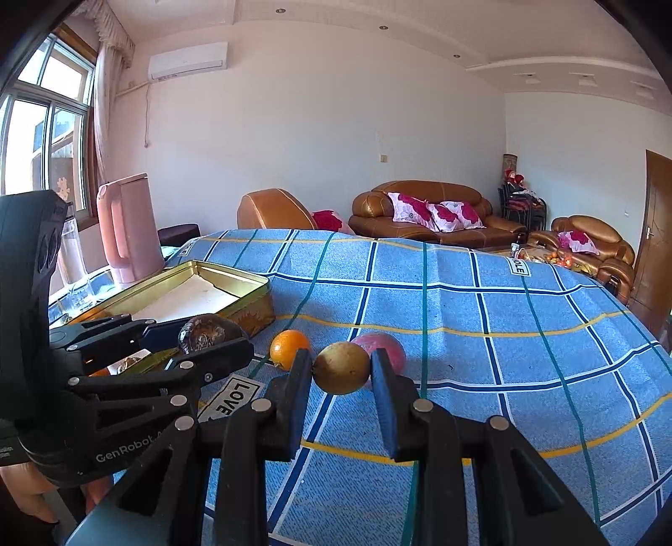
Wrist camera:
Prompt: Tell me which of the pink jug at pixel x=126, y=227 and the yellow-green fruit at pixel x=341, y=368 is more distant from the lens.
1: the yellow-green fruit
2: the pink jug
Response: 2

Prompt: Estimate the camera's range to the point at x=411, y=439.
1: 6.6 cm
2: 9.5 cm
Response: 1

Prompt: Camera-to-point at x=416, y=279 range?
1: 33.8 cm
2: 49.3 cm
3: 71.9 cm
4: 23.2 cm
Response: 1

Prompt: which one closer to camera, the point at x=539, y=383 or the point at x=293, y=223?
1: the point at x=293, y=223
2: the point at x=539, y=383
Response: 2

